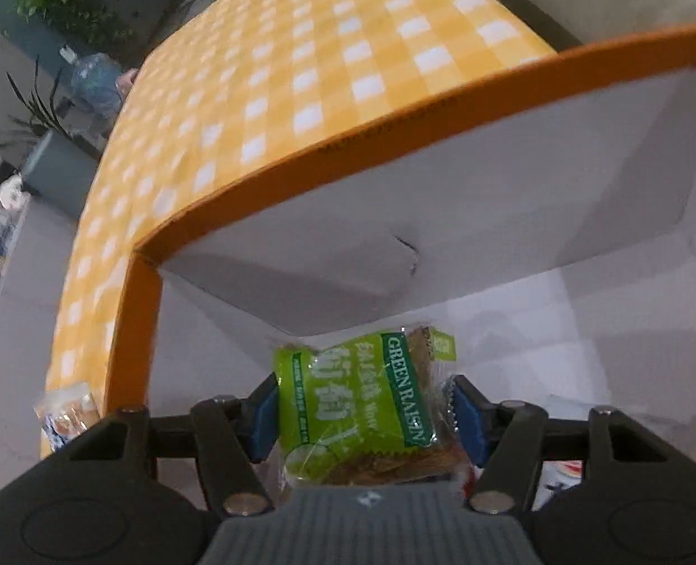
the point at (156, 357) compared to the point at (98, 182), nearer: point at (156, 357)
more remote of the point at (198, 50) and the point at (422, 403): point at (198, 50)
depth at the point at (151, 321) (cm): 14
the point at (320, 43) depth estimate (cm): 37
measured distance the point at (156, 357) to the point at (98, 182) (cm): 53
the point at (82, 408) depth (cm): 25
